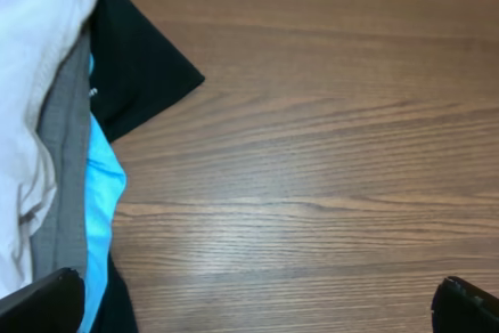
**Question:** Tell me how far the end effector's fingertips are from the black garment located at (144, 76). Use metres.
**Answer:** 0.345

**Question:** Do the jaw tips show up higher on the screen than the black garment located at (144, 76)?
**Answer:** no

